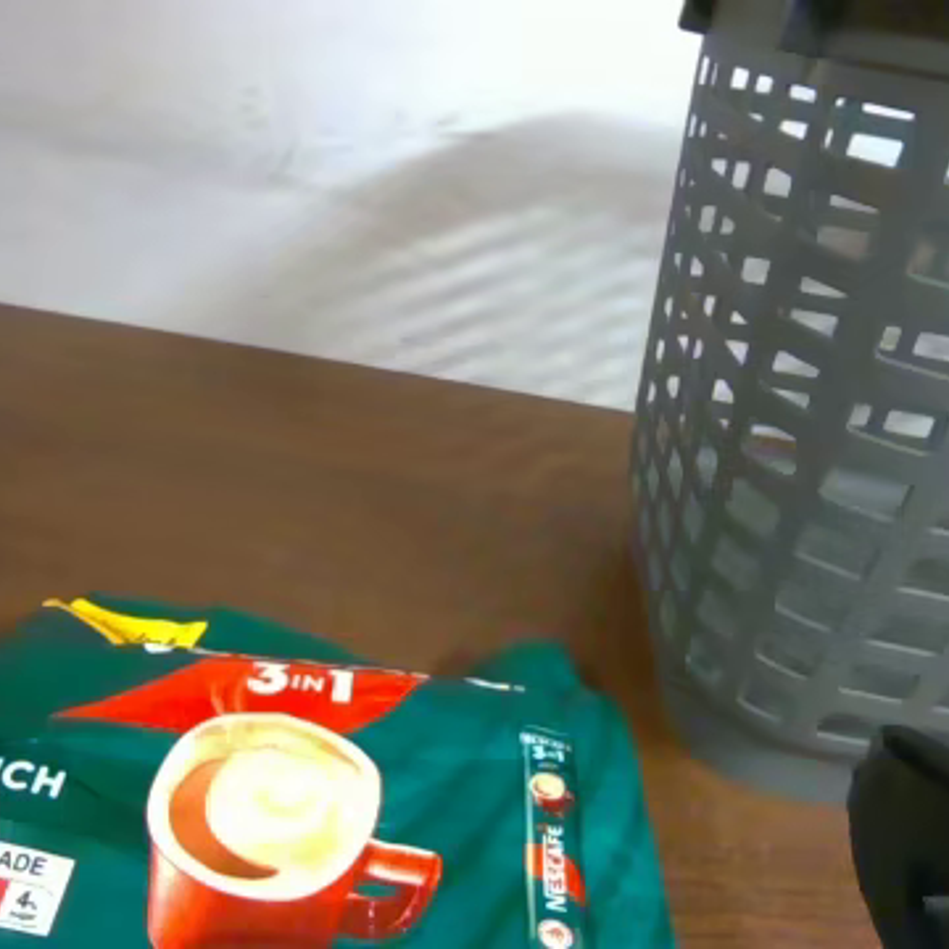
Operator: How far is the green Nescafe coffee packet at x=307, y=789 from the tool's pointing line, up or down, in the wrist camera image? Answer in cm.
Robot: 9.9 centimeters down
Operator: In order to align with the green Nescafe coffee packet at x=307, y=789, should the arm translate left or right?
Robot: left
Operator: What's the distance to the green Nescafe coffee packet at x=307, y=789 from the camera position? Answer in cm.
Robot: 22.2 centimeters
